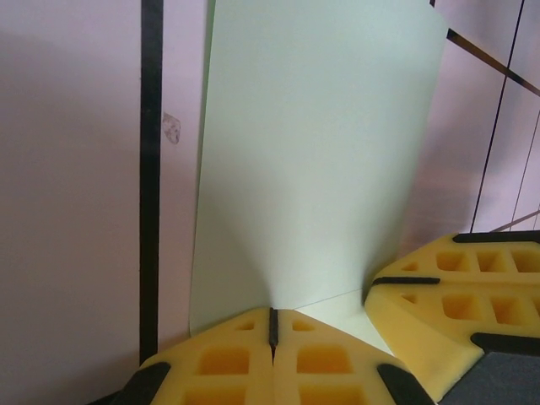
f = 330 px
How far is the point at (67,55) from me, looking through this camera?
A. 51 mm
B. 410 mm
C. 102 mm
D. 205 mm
A
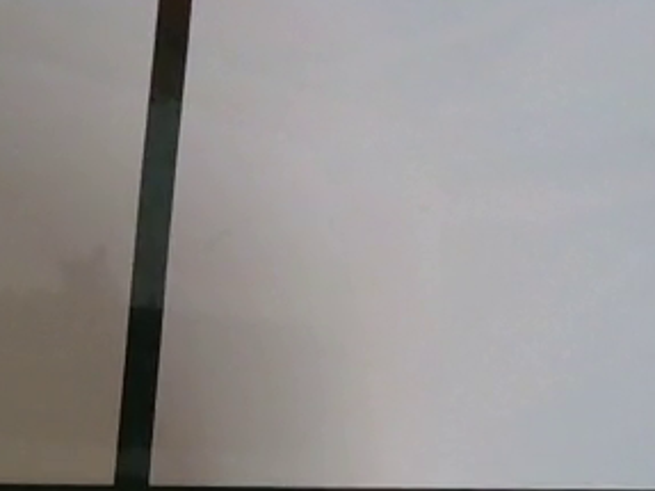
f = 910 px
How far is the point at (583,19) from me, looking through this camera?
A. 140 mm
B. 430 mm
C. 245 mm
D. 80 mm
A
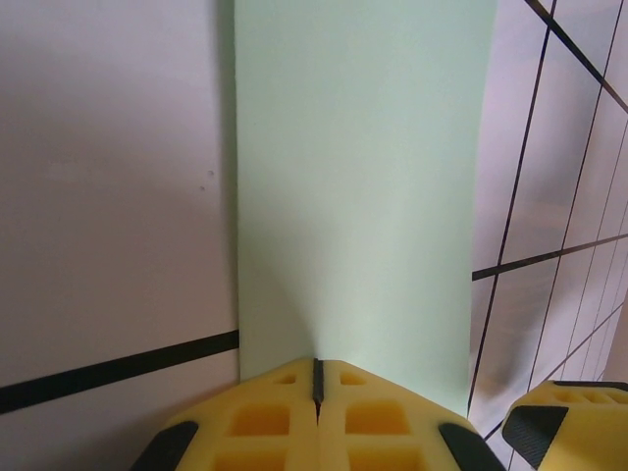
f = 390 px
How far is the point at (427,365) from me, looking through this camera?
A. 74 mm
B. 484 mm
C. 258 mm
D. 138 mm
D
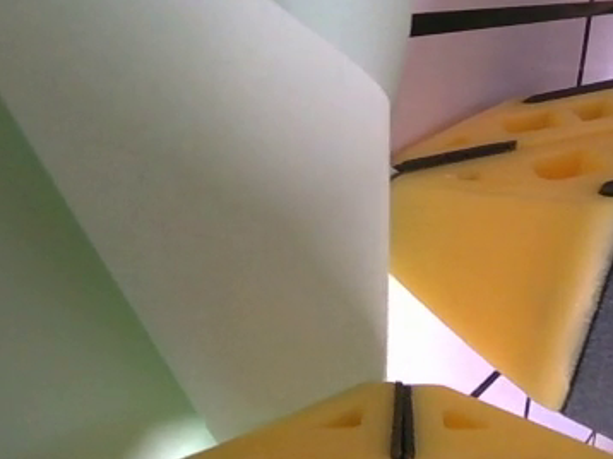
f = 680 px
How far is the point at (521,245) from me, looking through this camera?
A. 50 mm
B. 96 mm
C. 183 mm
B
